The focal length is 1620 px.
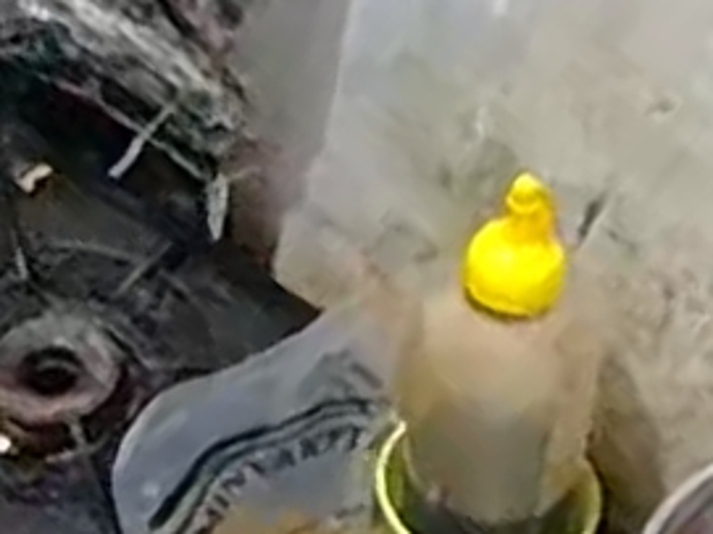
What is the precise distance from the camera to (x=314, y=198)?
2.944 feet

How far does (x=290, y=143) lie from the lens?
88.2cm

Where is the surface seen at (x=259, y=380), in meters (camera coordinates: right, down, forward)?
(-0.040, 0.045, 0.654)

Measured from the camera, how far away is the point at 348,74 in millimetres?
845

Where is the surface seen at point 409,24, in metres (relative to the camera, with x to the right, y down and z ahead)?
(0.024, -0.117, 0.797)

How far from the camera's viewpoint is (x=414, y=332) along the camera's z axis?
750 mm

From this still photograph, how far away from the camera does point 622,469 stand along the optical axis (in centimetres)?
83.7

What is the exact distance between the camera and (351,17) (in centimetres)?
81.6

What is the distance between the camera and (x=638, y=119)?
29.28 inches

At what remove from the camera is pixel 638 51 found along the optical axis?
0.72 meters

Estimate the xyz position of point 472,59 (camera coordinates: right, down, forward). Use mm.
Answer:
(53, -98, 779)

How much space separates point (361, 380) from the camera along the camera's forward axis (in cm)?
69.0

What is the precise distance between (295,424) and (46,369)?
176 mm
